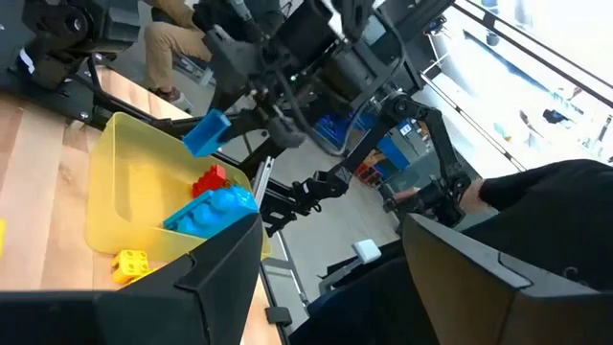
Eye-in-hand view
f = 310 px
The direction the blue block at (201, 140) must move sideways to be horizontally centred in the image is right.
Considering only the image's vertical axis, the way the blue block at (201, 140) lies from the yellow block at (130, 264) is up.
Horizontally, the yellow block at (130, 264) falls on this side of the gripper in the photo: left
